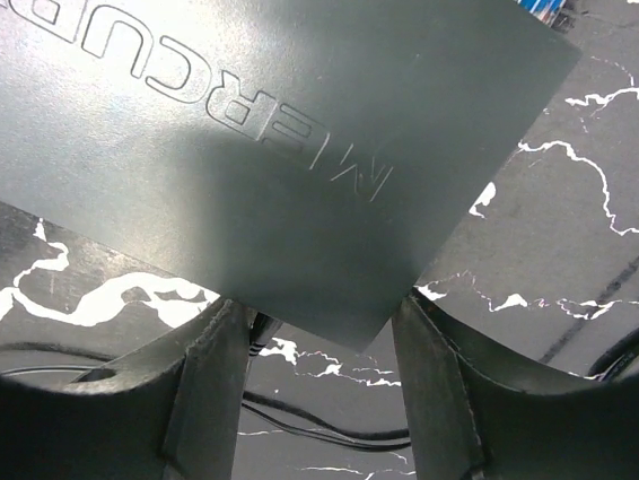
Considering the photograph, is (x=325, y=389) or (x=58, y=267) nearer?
(x=58, y=267)

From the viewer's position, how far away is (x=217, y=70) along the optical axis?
3.82 inches

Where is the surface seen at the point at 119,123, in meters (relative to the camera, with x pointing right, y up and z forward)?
(-0.046, 0.027, 0.101)

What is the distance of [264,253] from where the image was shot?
118mm

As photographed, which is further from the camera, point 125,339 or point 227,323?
point 125,339

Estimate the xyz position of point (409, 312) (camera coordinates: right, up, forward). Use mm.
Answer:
(25, -20, 121)

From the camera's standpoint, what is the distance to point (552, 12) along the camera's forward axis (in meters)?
0.10

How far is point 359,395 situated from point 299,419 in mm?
27

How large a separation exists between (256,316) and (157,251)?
0.05m

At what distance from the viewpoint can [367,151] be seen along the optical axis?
0.11 metres

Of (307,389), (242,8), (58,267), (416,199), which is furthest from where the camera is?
(307,389)

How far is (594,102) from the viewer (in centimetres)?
12.9

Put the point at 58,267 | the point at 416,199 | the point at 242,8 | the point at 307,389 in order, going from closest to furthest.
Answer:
the point at 242,8, the point at 416,199, the point at 58,267, the point at 307,389

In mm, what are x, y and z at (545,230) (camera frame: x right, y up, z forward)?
(77, 3, 148)

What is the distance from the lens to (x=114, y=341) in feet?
0.53

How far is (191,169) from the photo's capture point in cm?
10.7

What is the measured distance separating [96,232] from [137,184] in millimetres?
18

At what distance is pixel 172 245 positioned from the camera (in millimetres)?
116

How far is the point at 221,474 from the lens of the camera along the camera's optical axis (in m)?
0.11

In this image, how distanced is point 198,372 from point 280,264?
0.04 meters

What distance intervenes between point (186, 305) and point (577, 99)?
0.14m

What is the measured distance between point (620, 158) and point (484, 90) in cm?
6.9
